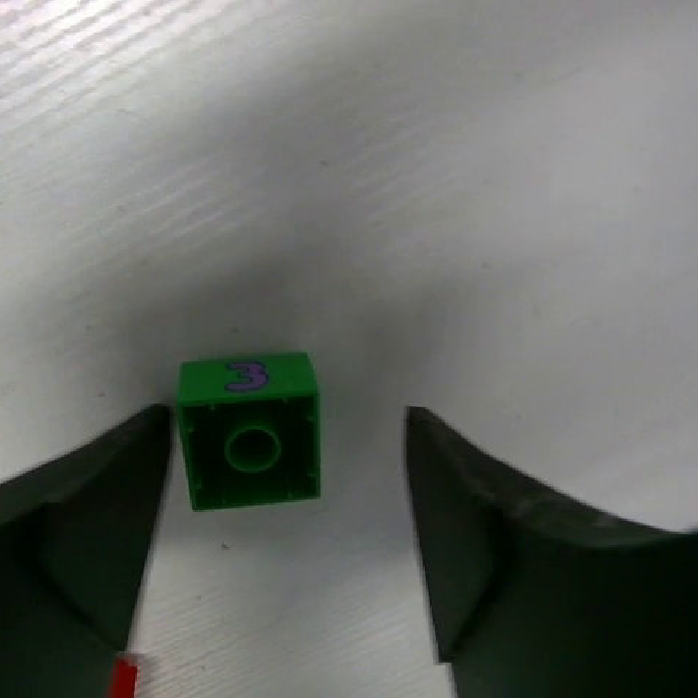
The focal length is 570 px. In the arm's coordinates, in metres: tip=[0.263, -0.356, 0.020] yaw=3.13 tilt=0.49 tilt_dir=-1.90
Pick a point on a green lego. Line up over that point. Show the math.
Green lego: pixel (247, 410)
Spot straight below the gripper: (285, 418)
Offset right in the picture ≈ -0.010 m
Offset up in the picture ≈ 0.011 m
Picture right, in the arm's axes = (cos(yaw), sin(yaw)) = (cos(3.13), sin(3.13)) = (-1.000, 0.012)
Picture up, in the arm's axes = (-sin(yaw), cos(yaw)) = (-0.012, -1.000)
Move = offset right × picture right + offset up × picture up = -0.010 × (-1.000, 0.012) + 0.011 × (-0.012, -1.000) = (0.010, -0.011) m
Target = tip + move = (0.263, -0.356) + (0.010, -0.011) = (0.273, -0.367) m
Length of the move = √(0.010² + (-0.011)²) = 0.015 m
Lined up to begin with (within 0.02 m)? 0.015 < 0.02, so yes
